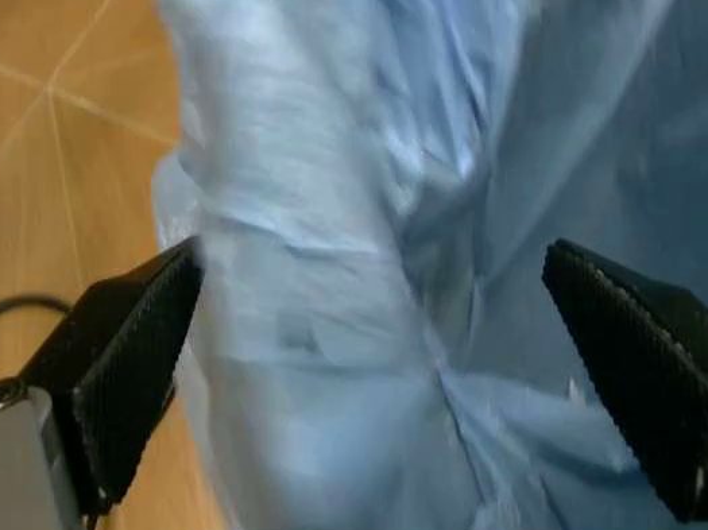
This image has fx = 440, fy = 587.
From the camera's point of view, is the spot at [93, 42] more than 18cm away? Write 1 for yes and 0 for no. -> 1
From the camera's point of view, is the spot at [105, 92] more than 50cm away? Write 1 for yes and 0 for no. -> 0
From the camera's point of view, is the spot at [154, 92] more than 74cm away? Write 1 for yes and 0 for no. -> 0
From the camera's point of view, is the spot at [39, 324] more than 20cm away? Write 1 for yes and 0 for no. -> 1
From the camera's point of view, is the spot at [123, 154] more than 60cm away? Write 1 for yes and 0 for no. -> 0
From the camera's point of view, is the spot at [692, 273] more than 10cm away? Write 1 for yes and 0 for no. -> 1
